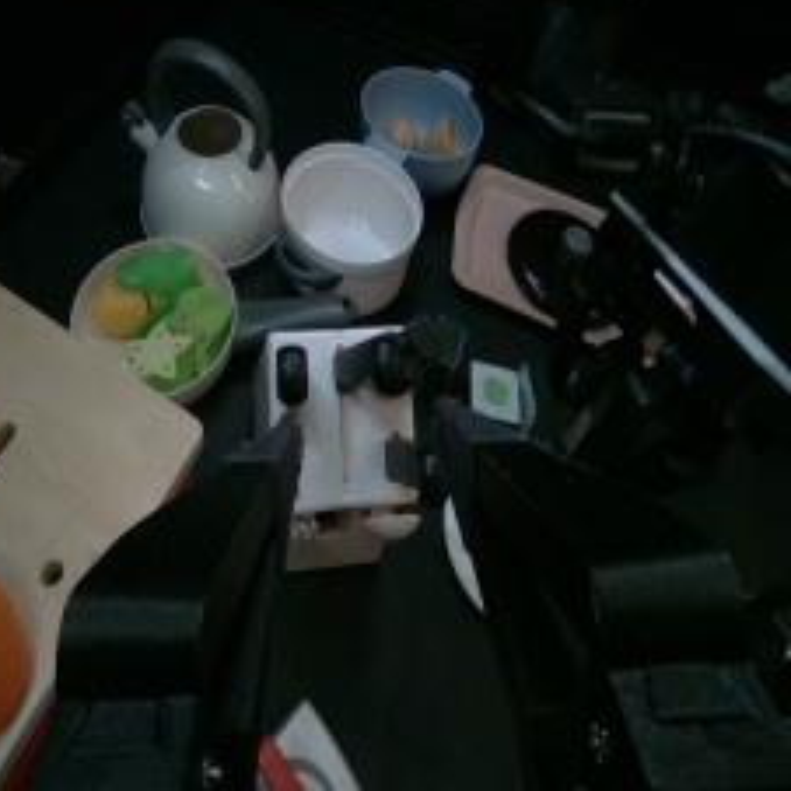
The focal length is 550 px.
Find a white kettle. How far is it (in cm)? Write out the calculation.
Pixel: (211, 183)
Endpoints: (148, 162), (266, 144)
Span in pixels = sqrt((266 - 148)**2 + (162 - 144)**2) = 119 px
Actual span ~ 9.4 cm
Depth = focal length * actual span / span in pixels = 550 * 9.4 / 119 = 43.4 cm
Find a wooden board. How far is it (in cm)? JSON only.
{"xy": [89, 449], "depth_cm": 23.8}
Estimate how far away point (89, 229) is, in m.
0.45
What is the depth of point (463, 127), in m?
0.53
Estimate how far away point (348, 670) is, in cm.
30.9
